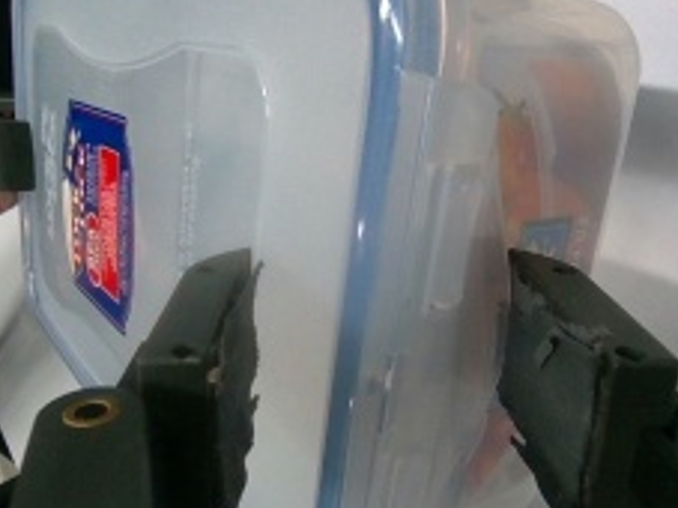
- What's the depth to the spot at pixel (416, 222)?
- 8.6 cm
- At what distance from the camera does the spot at pixel (551, 207) appear?
- 12.6 cm
- Looking at this photo, what's the depth of the spot at pixel (91, 213)?
- 19.7 cm
